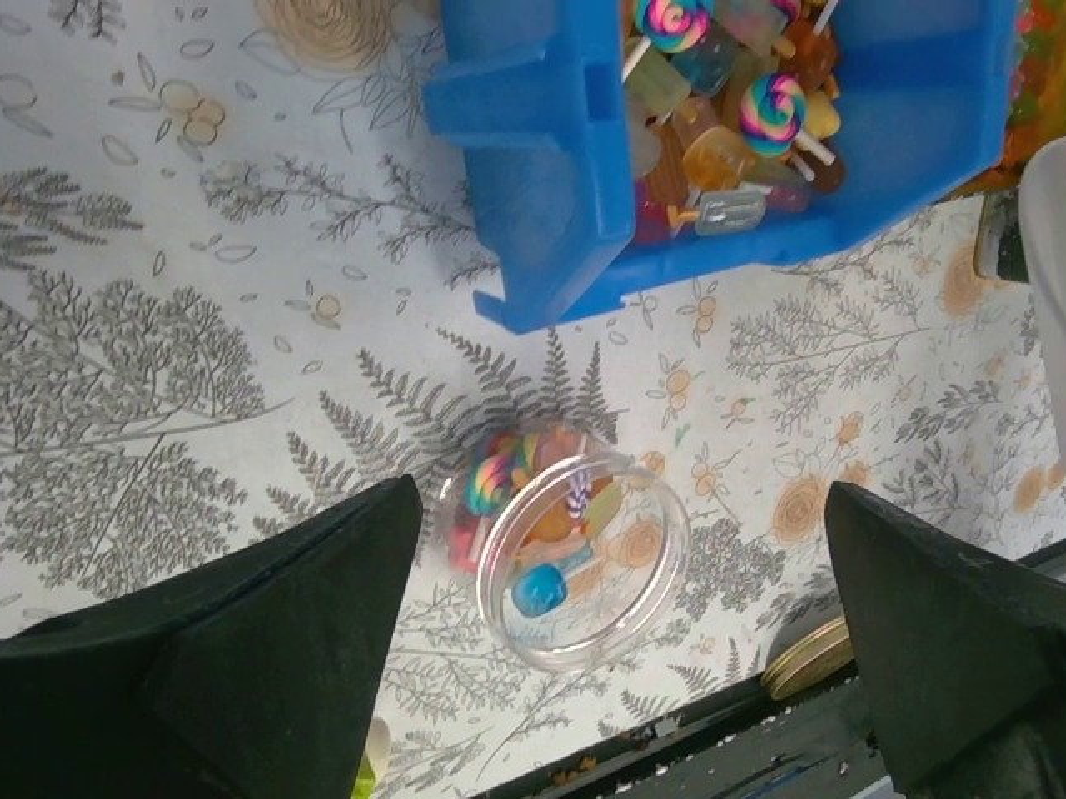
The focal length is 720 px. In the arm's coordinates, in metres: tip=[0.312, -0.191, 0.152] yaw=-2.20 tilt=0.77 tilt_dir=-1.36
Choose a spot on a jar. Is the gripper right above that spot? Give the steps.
Jar: at (562, 516)
Spot straight below the gripper: (408, 354)
Offset right in the picture ≈ 0.043 m
Offset up in the picture ≈ -0.062 m
Picture right, in the arm's axes = (cos(yaw), sin(yaw)) = (cos(-2.20), sin(-2.20)) = (-0.589, -0.808)
Picture up, in the arm's axes = (-sin(yaw), cos(yaw)) = (0.808, -0.589)
Move = offset right × picture right + offset up × picture up = 0.043 × (-0.589, -0.808) + (-0.062) × (0.808, -0.589) = (-0.075, 0.002) m
Target = tip + move = (0.312, -0.191) + (-0.075, 0.002) = (0.237, -0.189) m
Length of the move = √((-0.075)² + 0.002²) = 0.075 m
Lined up (within 0.02 m)? 0.075 ≥ 0.02, so no
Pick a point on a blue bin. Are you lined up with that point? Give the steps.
Blue bin: at (522, 95)
Spot straight below the gripper: (408, 354)
Offset right in the picture ≈ 0.006 m
Offset up in the picture ≈ 0.081 m
Picture right, in the arm's axes = (cos(yaw), sin(yaw)) = (cos(-2.20), sin(-2.20)) = (-0.589, -0.808)
Picture up, in the arm's axes = (-sin(yaw), cos(yaw)) = (0.808, -0.589)
Move = offset right × picture right + offset up × picture up = 0.006 × (-0.589, -0.808) + 0.081 × (0.808, -0.589) = (0.062, -0.053) m
Target = tip + move = (0.312, -0.191) + (0.062, -0.053) = (0.374, -0.244) m
Length of the move = √(0.062² + (-0.053)²) = 0.082 m
Lined up (within 0.02 m)? 0.082 ≥ 0.02, so no
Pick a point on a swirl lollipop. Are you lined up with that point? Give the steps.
Swirl lollipop: at (772, 104)
Spot straight below the gripper: (408, 354)
Offset right in the picture ≈ 0.114 m
Offset up in the picture ≈ 0.087 m
Picture right, in the arm's axes = (cos(yaw), sin(yaw)) = (cos(-2.20), sin(-2.20)) = (-0.589, -0.808)
Picture up, in the arm's axes = (-sin(yaw), cos(yaw)) = (0.808, -0.589)
Move = offset right × picture right + offset up × picture up = 0.114 × (-0.589, -0.808) + 0.087 × (0.808, -0.589) = (0.003, -0.143) m
Target = tip + move = (0.312, -0.191) + (0.003, -0.143) = (0.315, -0.334) m
Length of the move = √(0.003² + (-0.143)²) = 0.143 m
Lined up (within 0.02 m)? 0.143 ≥ 0.02, so no
